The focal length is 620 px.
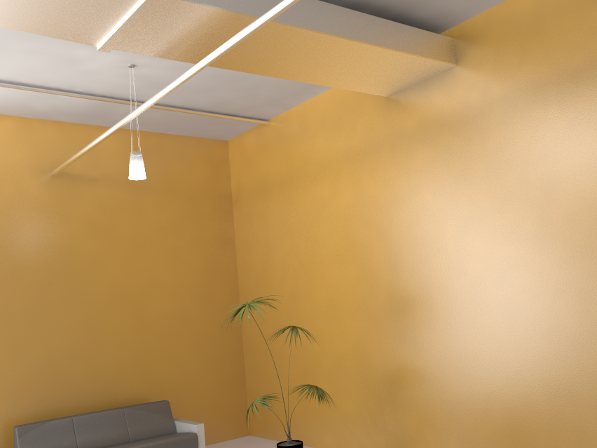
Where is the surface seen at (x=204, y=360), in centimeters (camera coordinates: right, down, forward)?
(-135, 196, 892)

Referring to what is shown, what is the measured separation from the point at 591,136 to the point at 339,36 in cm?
228

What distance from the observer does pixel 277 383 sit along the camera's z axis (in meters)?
8.65

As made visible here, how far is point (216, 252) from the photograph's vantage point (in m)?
9.32

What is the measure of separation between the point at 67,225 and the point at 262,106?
298 cm

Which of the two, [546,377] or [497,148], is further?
[497,148]

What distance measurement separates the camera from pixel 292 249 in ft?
27.7

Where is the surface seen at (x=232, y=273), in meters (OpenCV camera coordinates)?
(-1.00, 0.75, 9.44)

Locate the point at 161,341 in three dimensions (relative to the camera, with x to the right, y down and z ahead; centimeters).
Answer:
(-189, 162, 855)

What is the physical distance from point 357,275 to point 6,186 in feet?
14.5

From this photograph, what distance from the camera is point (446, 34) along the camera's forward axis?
6.45 metres

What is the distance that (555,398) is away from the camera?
5.44 metres

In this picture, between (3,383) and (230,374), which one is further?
(230,374)

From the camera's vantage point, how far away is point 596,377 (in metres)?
5.16

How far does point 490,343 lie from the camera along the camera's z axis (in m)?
5.97

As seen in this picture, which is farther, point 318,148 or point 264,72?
point 318,148

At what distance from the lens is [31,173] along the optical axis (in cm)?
784

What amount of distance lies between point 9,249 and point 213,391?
3.40 metres

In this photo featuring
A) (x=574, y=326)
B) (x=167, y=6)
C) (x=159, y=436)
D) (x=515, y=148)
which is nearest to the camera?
(x=167, y=6)

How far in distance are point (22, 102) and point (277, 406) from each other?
5.14 metres

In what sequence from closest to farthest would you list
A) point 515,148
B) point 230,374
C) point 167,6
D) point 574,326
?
point 167,6
point 574,326
point 515,148
point 230,374

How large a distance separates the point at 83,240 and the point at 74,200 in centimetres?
55

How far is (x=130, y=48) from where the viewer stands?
16.8ft
